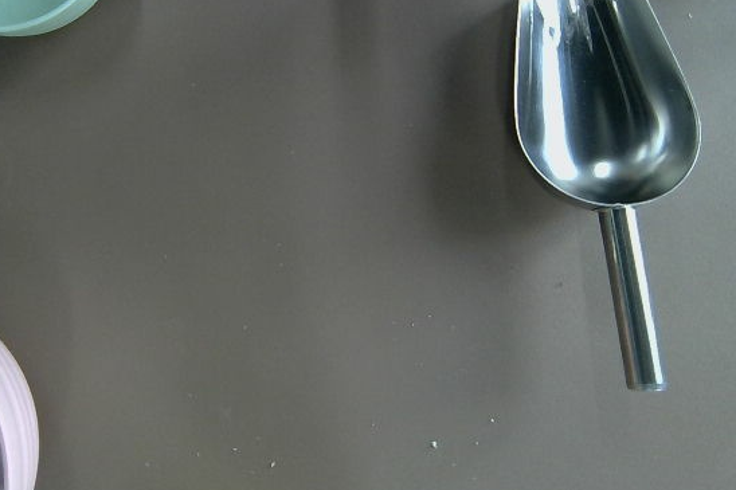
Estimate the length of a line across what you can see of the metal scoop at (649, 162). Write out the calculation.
Actual span ≈ 7.5 cm
Edge pixels: (571, 198), (700, 139)
Span in the image = √((700 − 571)² + (198 − 139)²) = 142 px
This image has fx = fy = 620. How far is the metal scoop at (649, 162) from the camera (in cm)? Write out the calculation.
Distance from the camera = focal length × actual span / span in the image = 620 × 7.5 / 142 = 32.7 cm
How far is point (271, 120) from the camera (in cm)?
39.2
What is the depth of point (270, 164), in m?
0.390
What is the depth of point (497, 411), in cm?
36.9
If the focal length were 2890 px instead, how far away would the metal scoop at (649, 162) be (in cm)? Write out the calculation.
Distance from the camera = focal length × actual span / span in the image = 2890 × 7.5 / 142 = 152.6 cm
